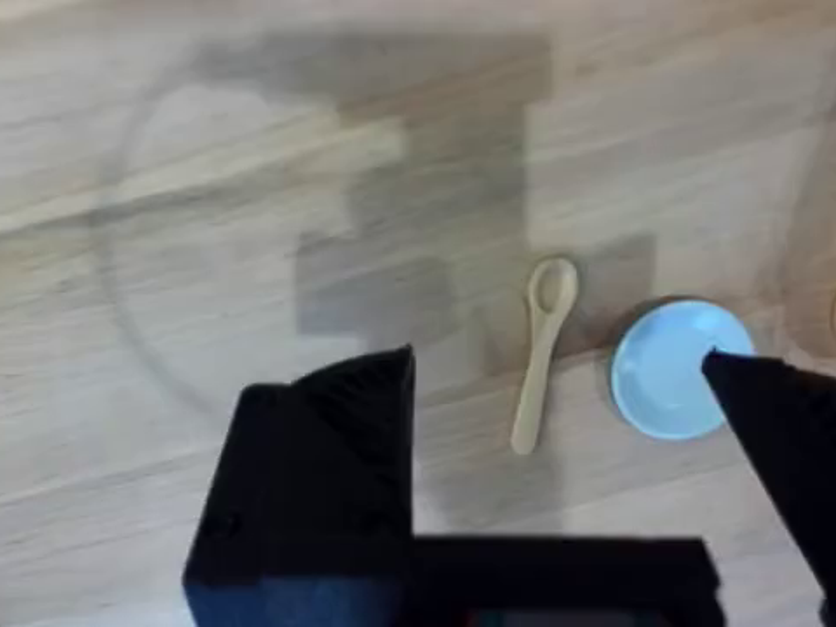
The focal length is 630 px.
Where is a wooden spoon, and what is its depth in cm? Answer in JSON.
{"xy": [540, 354], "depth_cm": 34.0}
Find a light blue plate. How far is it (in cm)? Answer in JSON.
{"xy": [676, 370], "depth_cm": 35.0}
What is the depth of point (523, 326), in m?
0.34
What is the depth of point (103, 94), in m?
0.30
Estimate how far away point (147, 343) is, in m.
0.33
